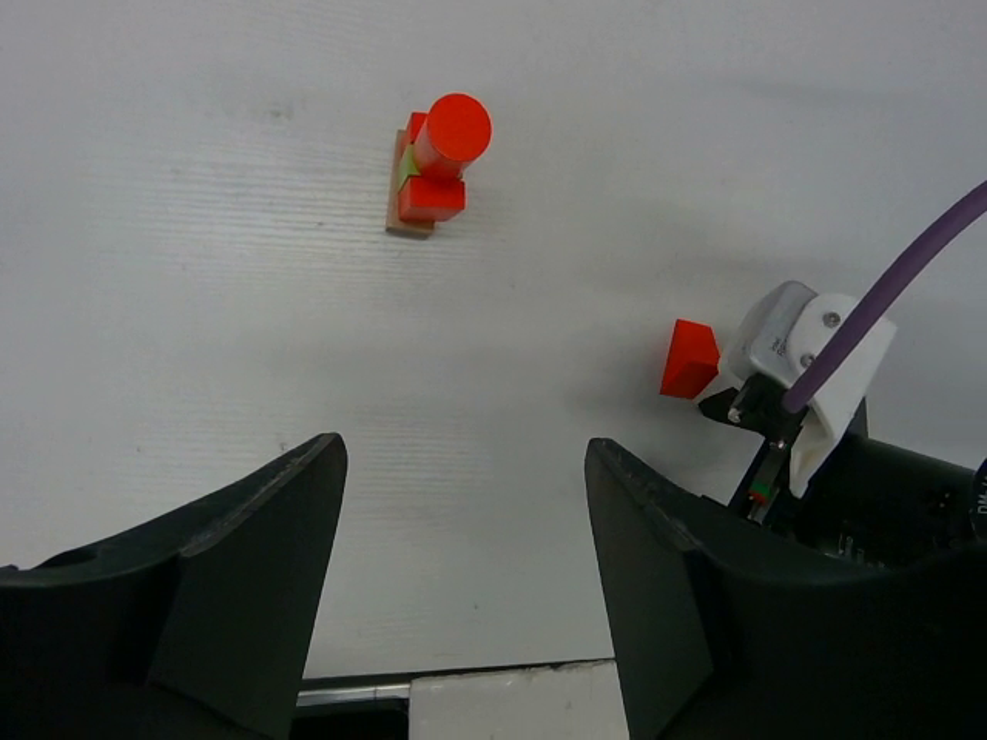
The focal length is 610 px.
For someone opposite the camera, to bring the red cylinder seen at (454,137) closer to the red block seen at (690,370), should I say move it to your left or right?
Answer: Left.
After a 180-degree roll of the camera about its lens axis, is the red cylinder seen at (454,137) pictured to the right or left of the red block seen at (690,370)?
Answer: Right.
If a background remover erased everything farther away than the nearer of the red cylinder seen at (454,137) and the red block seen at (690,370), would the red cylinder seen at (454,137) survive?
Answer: Yes.
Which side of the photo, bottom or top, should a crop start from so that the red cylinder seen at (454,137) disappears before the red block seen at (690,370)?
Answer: Top.
